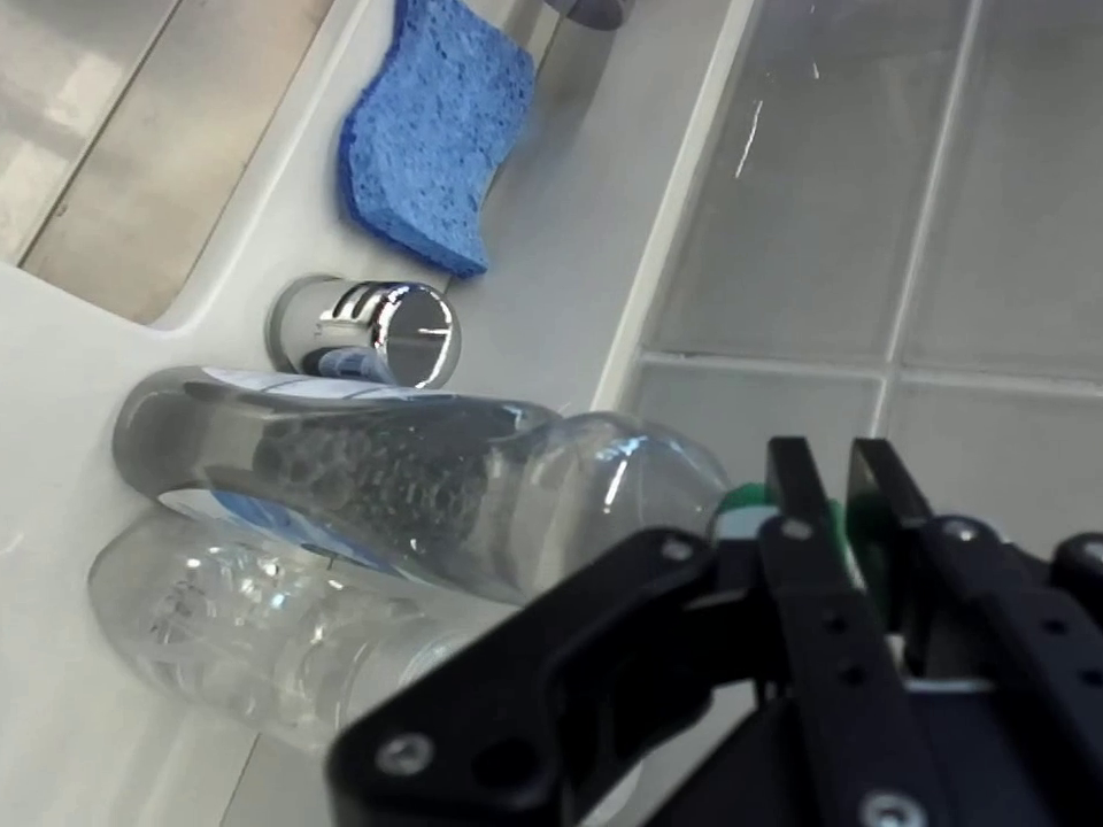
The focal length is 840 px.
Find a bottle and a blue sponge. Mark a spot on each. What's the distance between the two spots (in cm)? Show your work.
Bottle: at (470, 492), depth: about 20.1 cm
Blue sponge: at (434, 122), depth: about 34.1 cm
Gap across the image: about 14.6 cm
Depth gap = 34.1 - 20.1 = 14.0 cm
Straight-line distance = sqrt(gap across the image^2 + depth gap^2) = sqrt(14.6^2 + 14.0^2) = 20.2 cm
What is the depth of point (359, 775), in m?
0.079
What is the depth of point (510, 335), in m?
0.346
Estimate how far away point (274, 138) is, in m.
0.314
